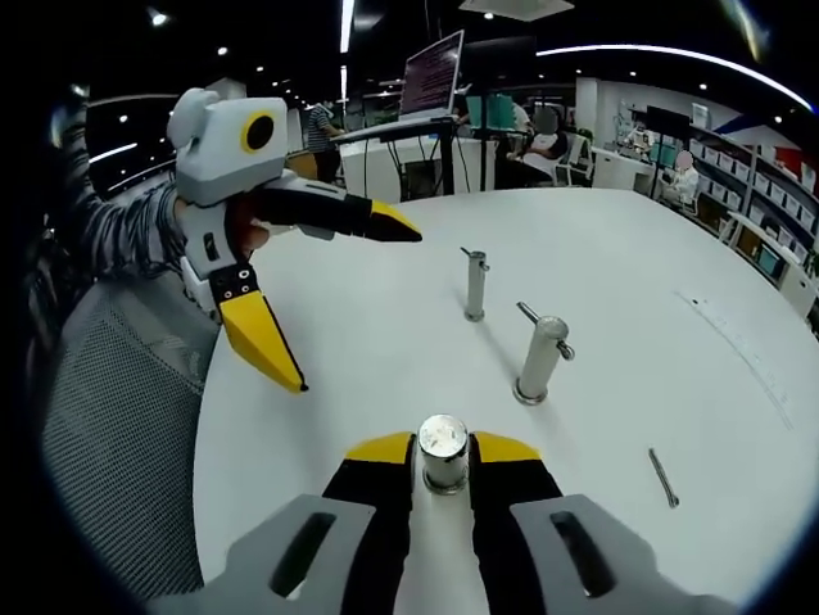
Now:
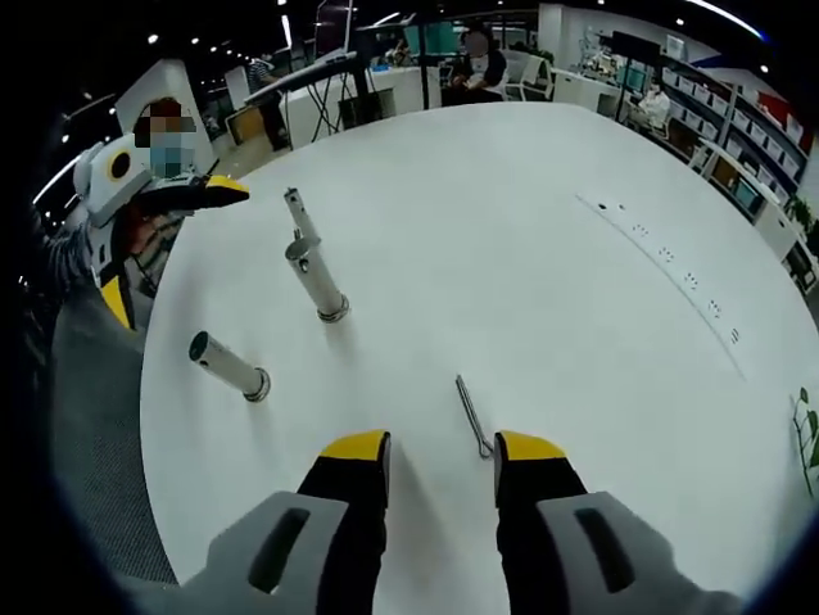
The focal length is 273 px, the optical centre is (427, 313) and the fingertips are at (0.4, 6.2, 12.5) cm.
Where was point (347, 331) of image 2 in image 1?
[547, 413]
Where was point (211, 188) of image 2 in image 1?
[376, 214]
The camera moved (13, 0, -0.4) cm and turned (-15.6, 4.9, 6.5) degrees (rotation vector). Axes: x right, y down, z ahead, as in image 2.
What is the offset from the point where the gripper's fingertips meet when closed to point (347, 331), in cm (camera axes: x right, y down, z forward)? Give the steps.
Match in image 1: (547, 413)
Lens distortion: too large to triangulate
Depth ≈ 18.6 cm
Right of the camera ≈ -5.6 cm
Down from the camera ≈ 1.3 cm
From the fingertips = (right, down, depth) − fingertips = (-5.6, 1.3, 18.6) − (0.4, 6.2, 12.5) = (-6.0, -4.9, 6.1) cm
Between the fingers? no
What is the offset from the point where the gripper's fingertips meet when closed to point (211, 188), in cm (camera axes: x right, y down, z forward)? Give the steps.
Match in image 1: (376, 214)
Lens distortion: too large to triangulate
Depth ≈ 16.4 cm
Right of the camera ≈ -19.2 cm
Down from the camera ≈ -11.1 cm
From the fingertips = (right, down, depth) − fingertips = (-19.2, -11.1, 16.4) − (0.4, 6.2, 12.5) = (-19.6, -17.3, 3.9) cm
Between the fingers? no
